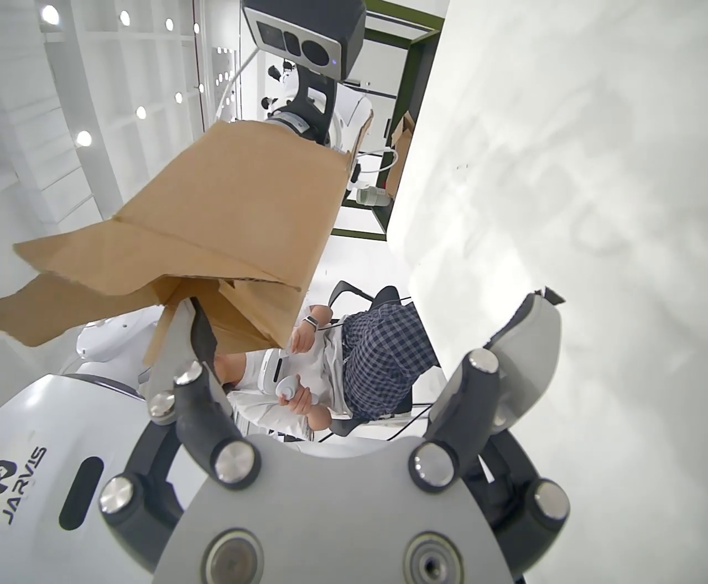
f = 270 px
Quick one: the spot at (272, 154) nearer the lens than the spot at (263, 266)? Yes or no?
No.
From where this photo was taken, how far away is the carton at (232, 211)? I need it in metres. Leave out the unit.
0.115
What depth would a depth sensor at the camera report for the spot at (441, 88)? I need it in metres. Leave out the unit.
0.416
